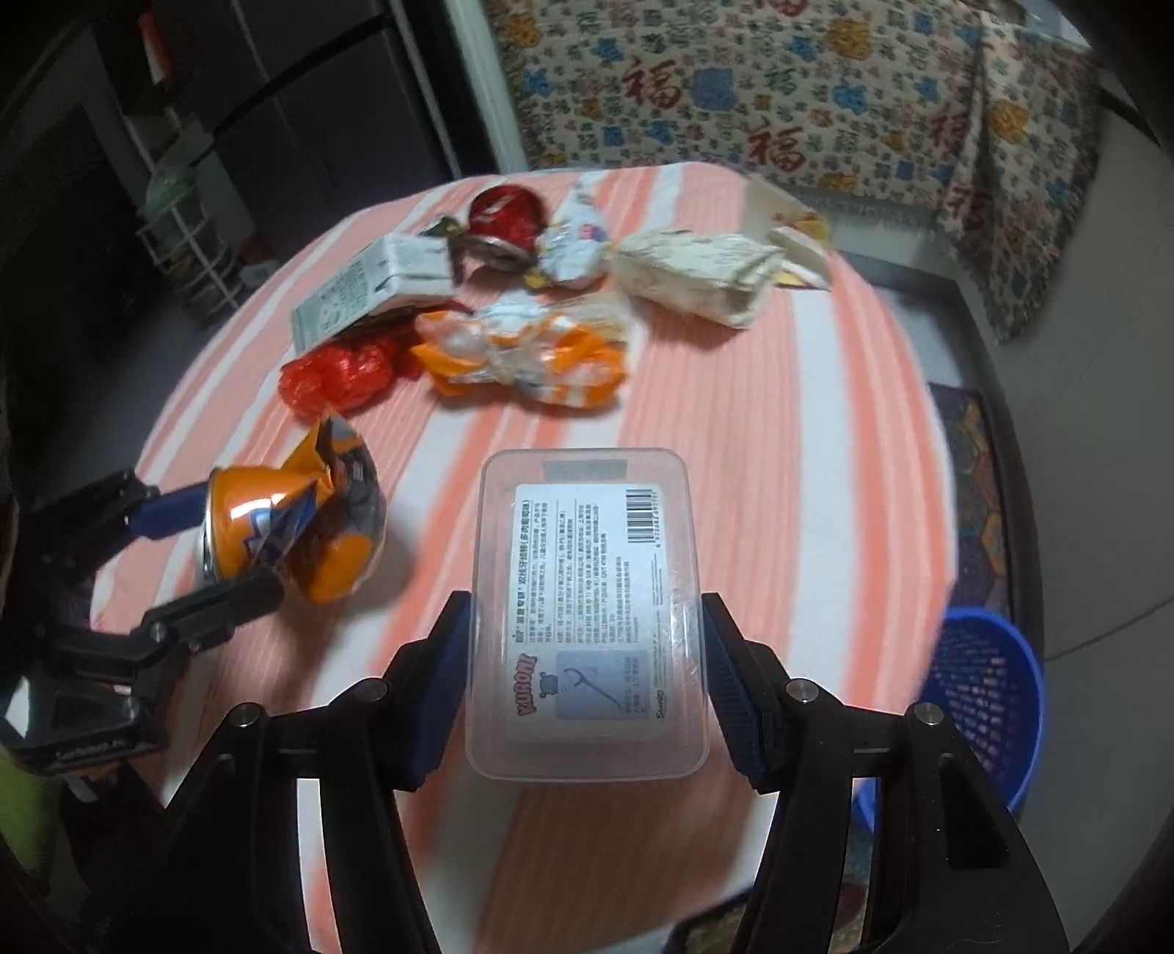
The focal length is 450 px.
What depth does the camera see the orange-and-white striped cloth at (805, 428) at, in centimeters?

About 19.3 cm

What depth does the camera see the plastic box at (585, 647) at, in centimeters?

About 9.5 cm

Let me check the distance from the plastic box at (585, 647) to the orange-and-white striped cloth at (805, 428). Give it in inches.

About 6.1 in

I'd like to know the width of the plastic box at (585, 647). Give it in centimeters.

About 5.2 cm

